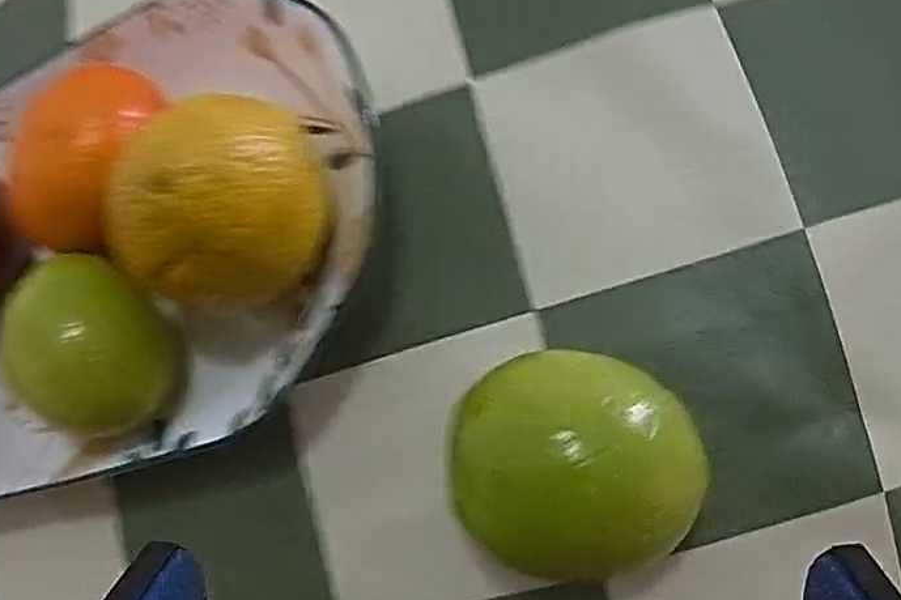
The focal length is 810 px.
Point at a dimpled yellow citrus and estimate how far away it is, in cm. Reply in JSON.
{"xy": [220, 212], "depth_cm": 18.7}
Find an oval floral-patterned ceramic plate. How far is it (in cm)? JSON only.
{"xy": [220, 34], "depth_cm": 24.8}
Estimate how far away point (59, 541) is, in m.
0.26
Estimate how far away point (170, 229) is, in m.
0.19
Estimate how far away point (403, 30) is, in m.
0.25
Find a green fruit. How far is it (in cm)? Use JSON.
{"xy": [576, 459], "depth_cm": 16.9}
